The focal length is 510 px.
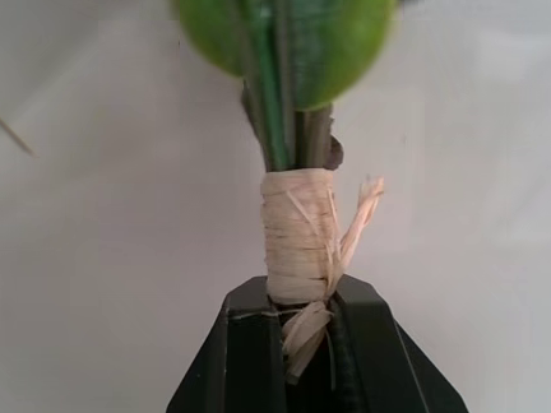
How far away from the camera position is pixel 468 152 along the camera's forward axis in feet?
0.408

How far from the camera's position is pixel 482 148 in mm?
125

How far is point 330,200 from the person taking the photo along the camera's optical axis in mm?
83

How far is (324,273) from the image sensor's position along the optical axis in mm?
80

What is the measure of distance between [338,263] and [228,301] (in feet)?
0.062

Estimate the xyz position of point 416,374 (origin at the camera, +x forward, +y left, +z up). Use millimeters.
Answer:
(65, -19, -22)

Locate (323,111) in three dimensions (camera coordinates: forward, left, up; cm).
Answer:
(8.3, -0.8, 1.5)

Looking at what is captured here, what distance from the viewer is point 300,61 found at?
7.6 cm

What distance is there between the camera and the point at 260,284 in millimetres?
87

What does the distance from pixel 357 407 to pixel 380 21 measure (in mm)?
56

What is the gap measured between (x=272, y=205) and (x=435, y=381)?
35 mm

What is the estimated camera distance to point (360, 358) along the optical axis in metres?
0.065

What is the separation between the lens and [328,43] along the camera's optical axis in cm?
7.6

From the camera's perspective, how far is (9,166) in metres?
0.131

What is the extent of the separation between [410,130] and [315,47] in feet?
0.175

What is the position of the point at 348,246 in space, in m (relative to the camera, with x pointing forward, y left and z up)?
(0.098, -0.014, -0.008)
